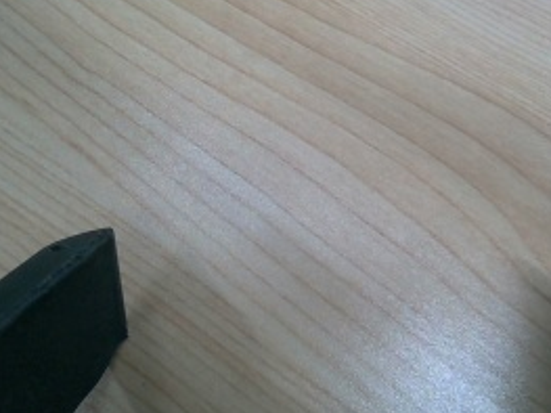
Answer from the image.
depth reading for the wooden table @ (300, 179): 116 millimetres.
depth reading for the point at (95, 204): 117 millimetres.
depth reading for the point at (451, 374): 93 millimetres.
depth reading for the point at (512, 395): 90 millimetres.
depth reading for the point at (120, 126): 127 millimetres.
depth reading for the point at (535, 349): 94 millimetres.
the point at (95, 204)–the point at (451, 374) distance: 93 millimetres.
